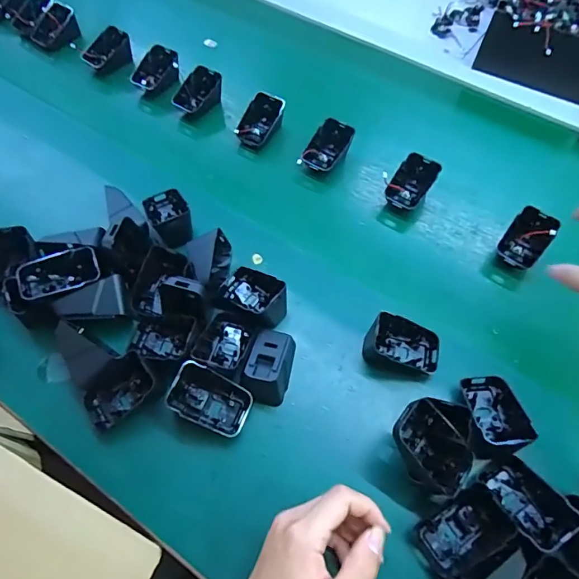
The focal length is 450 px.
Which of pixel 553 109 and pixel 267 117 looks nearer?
pixel 267 117

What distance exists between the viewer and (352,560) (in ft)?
0.979

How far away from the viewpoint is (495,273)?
50.1cm

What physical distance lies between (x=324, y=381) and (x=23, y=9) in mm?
719

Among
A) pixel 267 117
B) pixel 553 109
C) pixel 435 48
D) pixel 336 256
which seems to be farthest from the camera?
pixel 435 48

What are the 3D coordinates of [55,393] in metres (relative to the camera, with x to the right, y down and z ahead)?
(-0.216, 0.096, 0.412)

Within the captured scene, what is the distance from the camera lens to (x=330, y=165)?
55.5 centimetres

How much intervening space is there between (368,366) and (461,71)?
0.526m

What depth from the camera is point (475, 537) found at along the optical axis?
0.354m

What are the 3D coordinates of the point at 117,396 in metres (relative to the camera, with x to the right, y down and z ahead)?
(-0.158, 0.098, 0.408)

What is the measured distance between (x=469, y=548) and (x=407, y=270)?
27.4cm

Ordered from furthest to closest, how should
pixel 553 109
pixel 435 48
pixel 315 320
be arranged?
pixel 435 48 → pixel 553 109 → pixel 315 320

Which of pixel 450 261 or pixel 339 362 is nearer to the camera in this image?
pixel 339 362

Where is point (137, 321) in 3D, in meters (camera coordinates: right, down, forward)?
(-0.151, 0.032, 0.444)

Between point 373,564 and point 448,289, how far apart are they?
0.295 metres

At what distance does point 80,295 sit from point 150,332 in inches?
2.86

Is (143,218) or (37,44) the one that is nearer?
(143,218)

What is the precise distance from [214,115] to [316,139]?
157 mm

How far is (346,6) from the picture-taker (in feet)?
2.652

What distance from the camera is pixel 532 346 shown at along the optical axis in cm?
45.4

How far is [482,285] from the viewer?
49.2cm

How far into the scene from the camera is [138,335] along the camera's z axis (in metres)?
0.432

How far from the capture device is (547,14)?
0.597m
